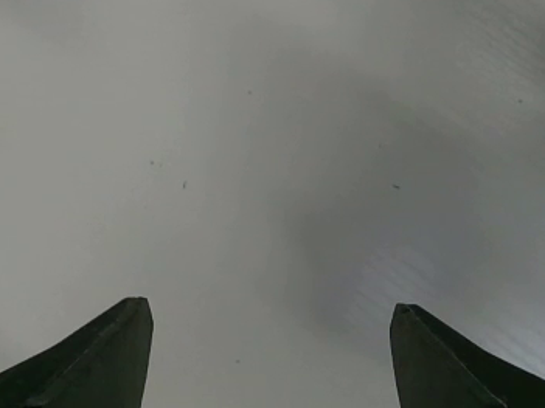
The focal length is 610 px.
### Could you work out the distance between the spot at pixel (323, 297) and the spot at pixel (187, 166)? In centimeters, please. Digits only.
7.9

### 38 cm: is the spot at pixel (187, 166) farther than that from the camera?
no

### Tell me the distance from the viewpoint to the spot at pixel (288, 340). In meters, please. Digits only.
0.255

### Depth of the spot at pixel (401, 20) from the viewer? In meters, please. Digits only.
0.207

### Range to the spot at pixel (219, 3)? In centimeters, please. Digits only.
23.6

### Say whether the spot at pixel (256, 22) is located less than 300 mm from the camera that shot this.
yes

